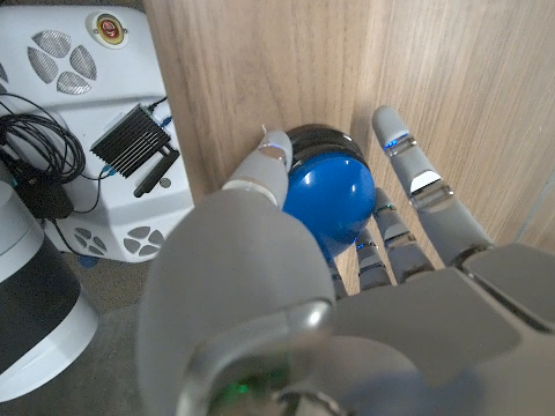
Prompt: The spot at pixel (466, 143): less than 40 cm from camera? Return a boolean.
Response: true

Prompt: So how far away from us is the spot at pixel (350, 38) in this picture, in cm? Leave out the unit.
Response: 13.9

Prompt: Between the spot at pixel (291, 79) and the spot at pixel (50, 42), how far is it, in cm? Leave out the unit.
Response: 60.0

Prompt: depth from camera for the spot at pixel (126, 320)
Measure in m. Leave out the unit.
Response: 1.200

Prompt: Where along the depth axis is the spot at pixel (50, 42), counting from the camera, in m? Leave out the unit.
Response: 0.524

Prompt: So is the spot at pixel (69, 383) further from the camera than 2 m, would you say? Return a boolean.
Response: false

